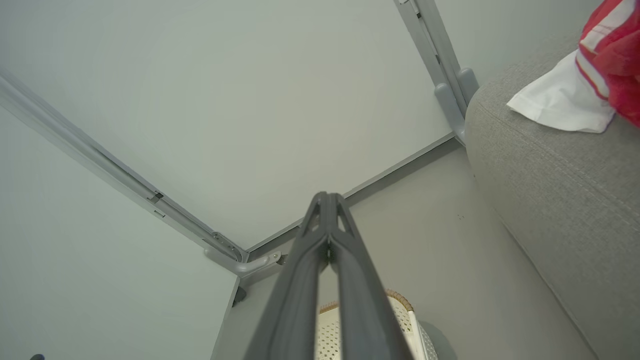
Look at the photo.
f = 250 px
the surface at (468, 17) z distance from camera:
58.2 centimetres.
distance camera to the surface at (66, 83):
67.1 centimetres.
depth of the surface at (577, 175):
21.0 centimetres.
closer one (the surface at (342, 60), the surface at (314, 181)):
The surface at (342, 60).
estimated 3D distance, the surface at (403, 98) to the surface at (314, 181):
38.6 centimetres.
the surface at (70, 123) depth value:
73.5 centimetres.
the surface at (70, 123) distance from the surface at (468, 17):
117.5 centimetres.
